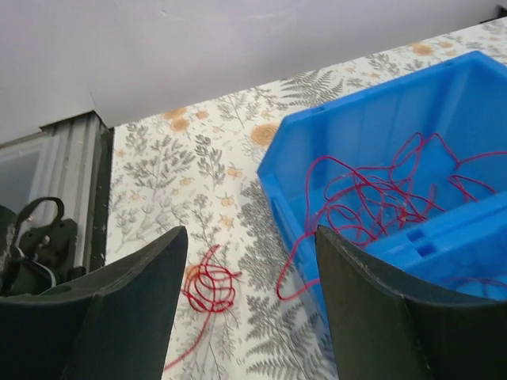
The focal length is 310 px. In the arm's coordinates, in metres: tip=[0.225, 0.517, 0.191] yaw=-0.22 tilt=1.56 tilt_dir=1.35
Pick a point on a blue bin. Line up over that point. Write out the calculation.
Blue bin: at (455, 99)
Where the gripper would land: (279, 333)
Gap right in the picture ≈ 0.199 m
Gap up in the picture ≈ 0.200 m
Picture right, in the arm's axes = (cos(yaw), sin(yaw)) = (cos(-0.22), sin(-0.22)) = (0.976, -0.218)
Picture up, in the arm's axes = (-sin(yaw), cos(yaw)) = (0.218, 0.976)
Move = gap right · picture right + gap up · picture up = 0.199 · (0.976, -0.218) + 0.200 · (0.218, 0.976) = (0.238, 0.152) m
Goal = tip + move = (0.225, 0.517) + (0.238, 0.152) = (0.463, 0.669) m
Distance to move = √(0.238² + 0.152²) = 0.282 m
Lined up already (within 0.02 m)? 0.282 ≥ 0.02, so no
